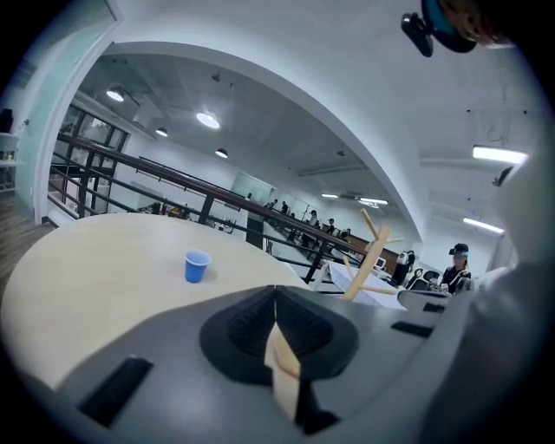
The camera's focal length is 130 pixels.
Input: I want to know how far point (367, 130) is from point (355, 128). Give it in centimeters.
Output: 27.1 cm or so.
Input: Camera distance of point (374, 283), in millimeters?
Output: Estimated at 1079 mm.
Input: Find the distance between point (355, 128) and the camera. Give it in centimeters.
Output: Close to 118.8 cm.
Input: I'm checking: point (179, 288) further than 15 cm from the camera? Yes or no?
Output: Yes
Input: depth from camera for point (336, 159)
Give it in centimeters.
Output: Its depth is about 408.7 cm.
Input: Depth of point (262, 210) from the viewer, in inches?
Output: Close to 43.7 in.
